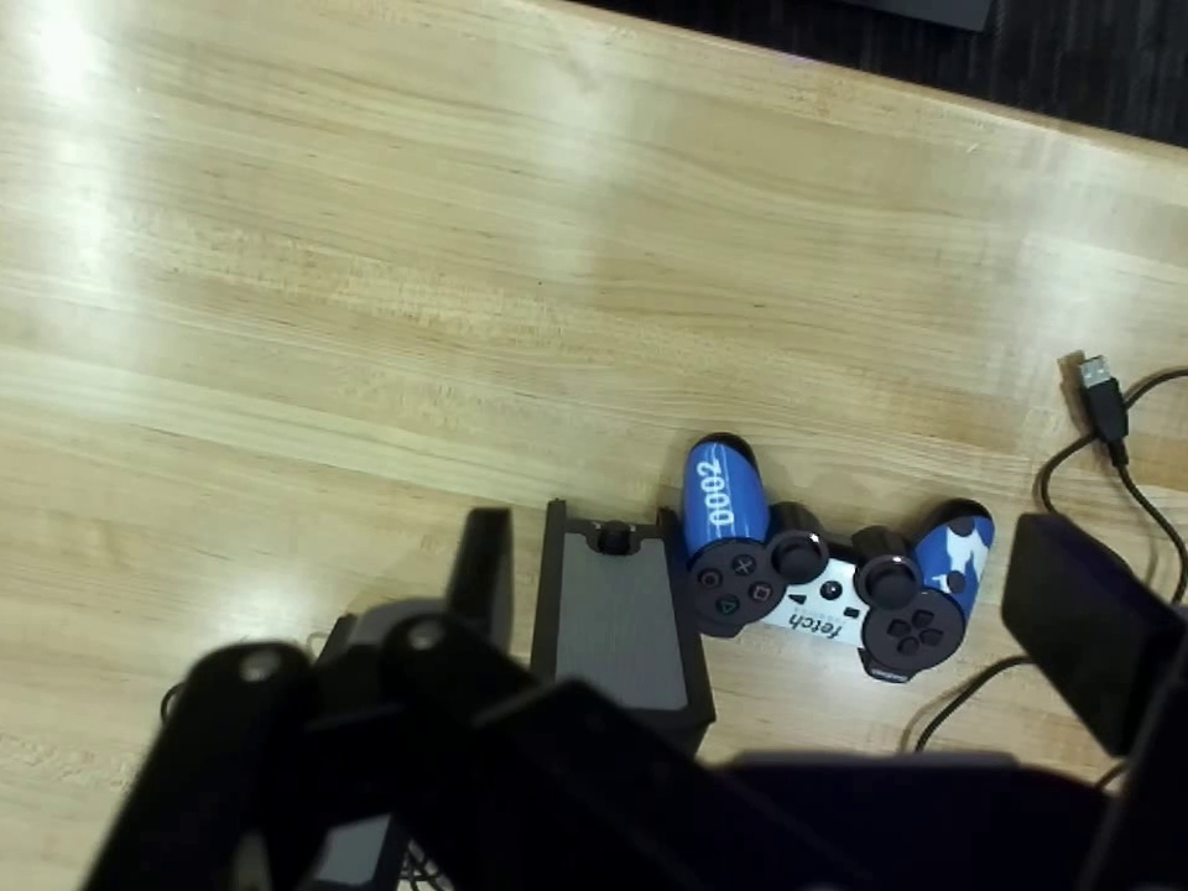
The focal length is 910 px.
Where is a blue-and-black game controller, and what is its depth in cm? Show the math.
Position in the image: (873, 592)
Opposite edges: (682, 524), (973, 604)
Size in the image = √((973 − 682)² + (604 − 524)²) = 302 px
Physical size ≈ 14.3 cm
Depth = focal length × physical size ÷ size in the image = 910 × 14.3 ÷ 302 = 43.1 cm
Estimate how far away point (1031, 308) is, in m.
0.437
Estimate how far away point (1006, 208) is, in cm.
42.6
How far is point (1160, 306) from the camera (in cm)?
43.7
